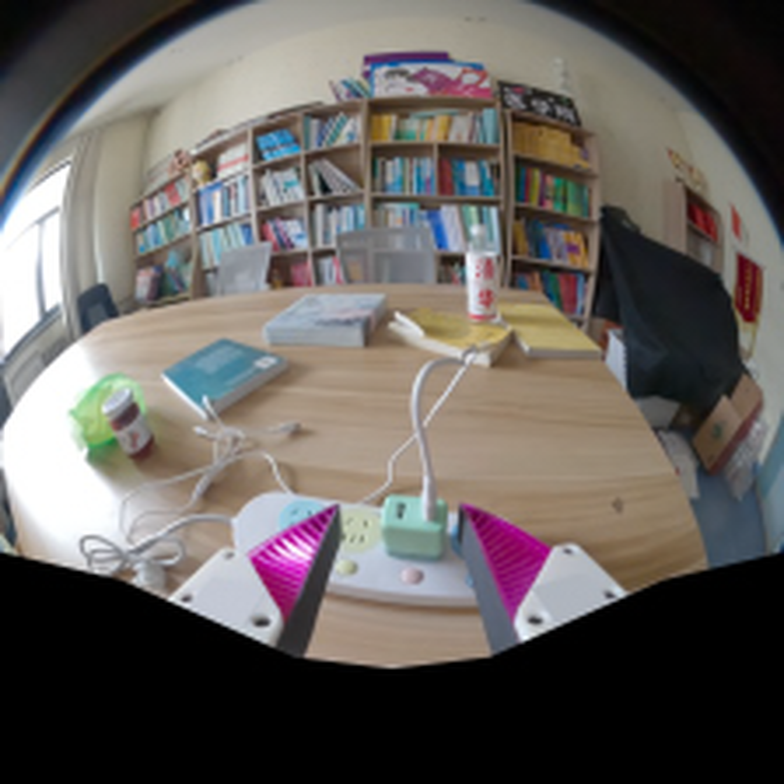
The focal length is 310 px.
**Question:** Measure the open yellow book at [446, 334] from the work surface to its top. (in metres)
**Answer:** 0.040 m

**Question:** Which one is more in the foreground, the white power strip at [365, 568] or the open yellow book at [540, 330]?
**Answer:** the white power strip

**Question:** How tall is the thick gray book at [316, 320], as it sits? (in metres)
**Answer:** 0.045 m

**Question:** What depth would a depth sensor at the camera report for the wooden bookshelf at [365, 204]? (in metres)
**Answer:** 1.550 m

